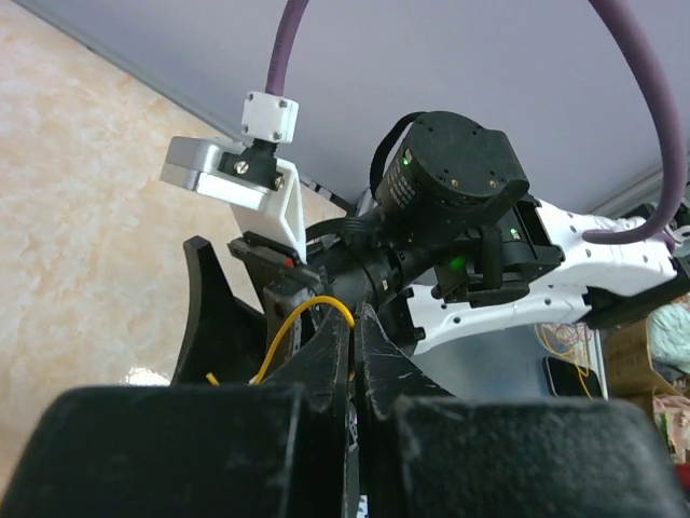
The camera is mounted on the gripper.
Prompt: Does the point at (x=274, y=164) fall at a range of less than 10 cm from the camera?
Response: No

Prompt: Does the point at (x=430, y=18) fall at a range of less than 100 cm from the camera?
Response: Yes

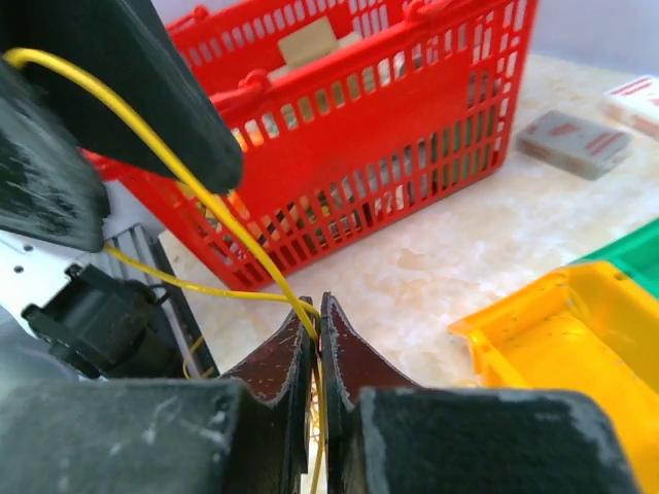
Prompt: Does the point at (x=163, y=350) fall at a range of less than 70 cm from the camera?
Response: Yes

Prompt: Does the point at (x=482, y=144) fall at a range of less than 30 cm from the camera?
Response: No

